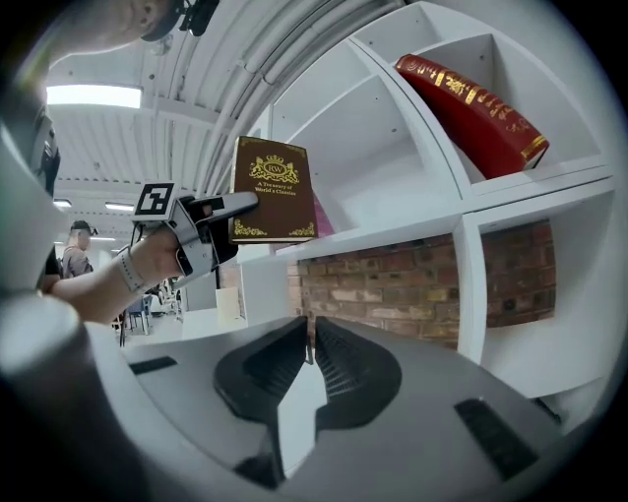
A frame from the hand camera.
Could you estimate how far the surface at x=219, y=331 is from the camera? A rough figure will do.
Approximately 42 inches.

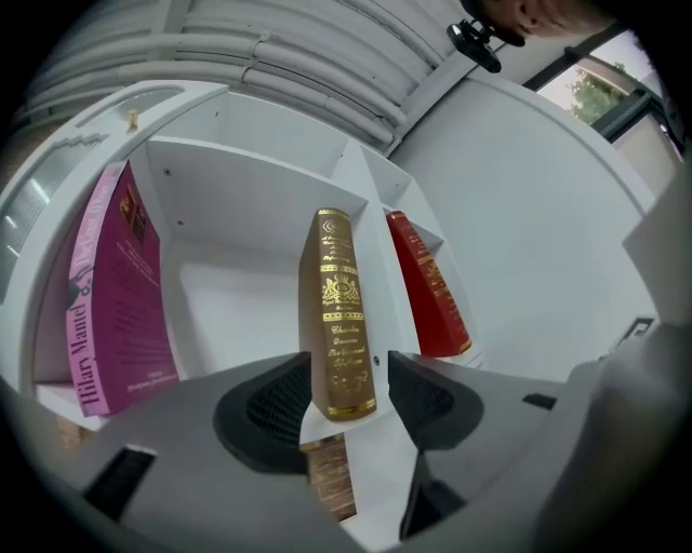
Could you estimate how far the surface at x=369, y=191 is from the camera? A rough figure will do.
Approximately 12 inches.

